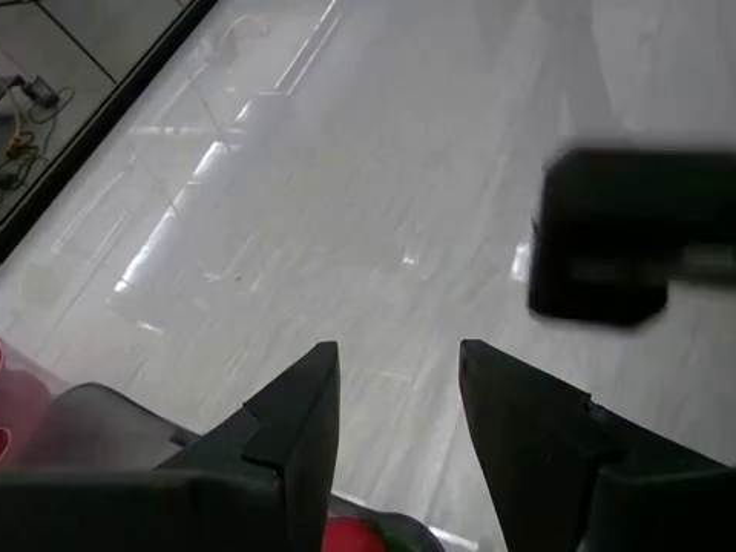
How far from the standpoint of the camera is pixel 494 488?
8.8 cm

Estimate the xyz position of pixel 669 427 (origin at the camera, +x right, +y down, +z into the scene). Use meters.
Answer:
(0.133, 0.067, 0.223)

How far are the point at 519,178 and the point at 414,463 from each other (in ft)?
0.633

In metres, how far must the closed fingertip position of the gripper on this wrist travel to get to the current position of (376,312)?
0.191

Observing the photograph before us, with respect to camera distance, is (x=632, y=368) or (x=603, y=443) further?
(x=632, y=368)

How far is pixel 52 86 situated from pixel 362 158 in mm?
3109

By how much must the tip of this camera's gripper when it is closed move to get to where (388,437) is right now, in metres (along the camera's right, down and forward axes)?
(0.005, 0.063, 0.145)

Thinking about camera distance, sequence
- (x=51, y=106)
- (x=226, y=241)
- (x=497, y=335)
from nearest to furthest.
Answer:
1. (x=497, y=335)
2. (x=226, y=241)
3. (x=51, y=106)

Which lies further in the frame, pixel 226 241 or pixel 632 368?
pixel 226 241

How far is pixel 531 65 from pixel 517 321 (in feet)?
0.743

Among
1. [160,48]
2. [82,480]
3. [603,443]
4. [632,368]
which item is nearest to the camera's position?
[82,480]

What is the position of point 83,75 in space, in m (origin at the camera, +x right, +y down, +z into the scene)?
(-1.583, -1.113, 2.691)

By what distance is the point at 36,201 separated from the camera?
0.467 meters

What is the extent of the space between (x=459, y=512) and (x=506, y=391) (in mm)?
171

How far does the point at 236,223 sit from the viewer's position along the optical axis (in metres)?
0.381

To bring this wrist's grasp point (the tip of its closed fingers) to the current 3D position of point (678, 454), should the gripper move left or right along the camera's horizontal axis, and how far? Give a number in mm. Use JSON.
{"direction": "right", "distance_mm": 32}

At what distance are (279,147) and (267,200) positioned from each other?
0.059 meters

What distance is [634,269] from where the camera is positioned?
11.1cm

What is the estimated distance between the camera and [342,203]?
361mm

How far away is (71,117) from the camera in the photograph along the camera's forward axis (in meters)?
2.457

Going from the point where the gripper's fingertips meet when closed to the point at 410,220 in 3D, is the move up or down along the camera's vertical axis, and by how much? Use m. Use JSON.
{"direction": "up", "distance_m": 0.058}

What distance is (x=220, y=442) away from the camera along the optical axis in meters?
0.061

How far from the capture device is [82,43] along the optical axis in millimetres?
2939

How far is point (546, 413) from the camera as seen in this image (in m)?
0.071

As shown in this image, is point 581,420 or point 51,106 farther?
point 51,106

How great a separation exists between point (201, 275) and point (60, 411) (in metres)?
0.152

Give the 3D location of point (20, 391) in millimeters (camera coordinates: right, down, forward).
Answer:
(-200, 67, 275)
